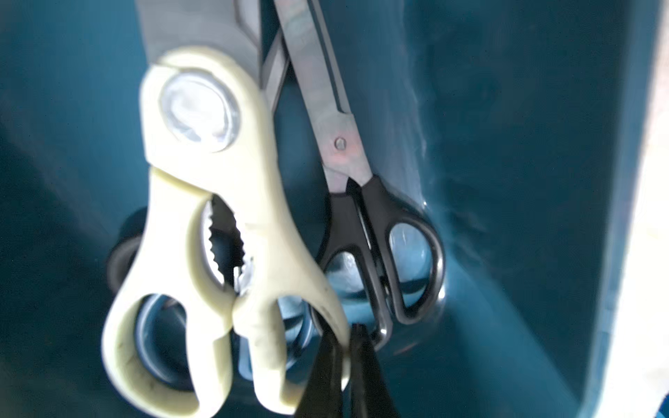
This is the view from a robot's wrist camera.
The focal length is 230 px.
Input: Need to know the nearer one: the cream shears at (202,202) or the surface at (312,235).
1: the surface at (312,235) 2: the cream shears at (202,202)
Output: 2
Input: The cream shears at (202,202) from the surface at (68,148), distance?
1: 4.3 centimeters 2: 15.5 centimeters 3: 6.6 centimeters 4: 10.1 centimeters
Output: 3
Input: Need depth of the surface at (95,195) from the camera.
1: 9.2 centimeters 2: 13.4 centimeters
Output: 1
Input: What's the distance from my viewpoint to the surface at (407,128)?
1: 4.7 centimeters 2: 2.3 centimeters 3: 9.8 centimeters
Output: 3
Input: How much distance separates the camera from the surface at (575,192)?
1: 1.4 centimeters 2: 0.7 centimeters 3: 5.2 centimeters 4: 2.7 centimeters
Output: 3
Input: How far away does the surface at (298,28) sit from the point where this was shot?
1: 54.3 centimeters 2: 28.6 centimeters 3: 15.0 centimeters 4: 7.9 centimeters
Output: 4
Input: i need the depth for the surface at (68,148)
1: 3.7 centimeters 2: 13.2 centimeters 3: 5.6 centimeters 4: 8.6 centimeters
Output: 4
Input: Find the distance between the surface at (409,75) and the camera.
1: 17.1 centimeters 2: 4.9 centimeters 3: 32.1 centimeters 4: 9.1 centimeters
Output: 4
